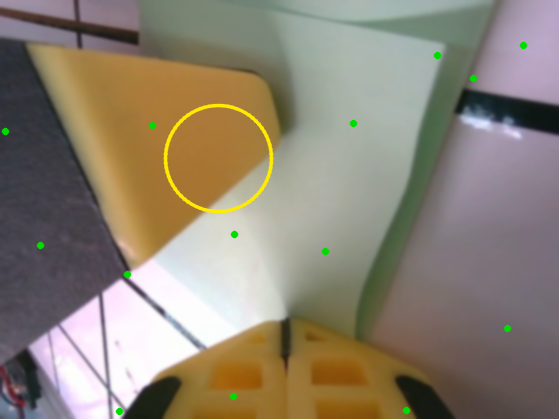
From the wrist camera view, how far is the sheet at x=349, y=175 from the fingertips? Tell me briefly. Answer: 4.9 cm.
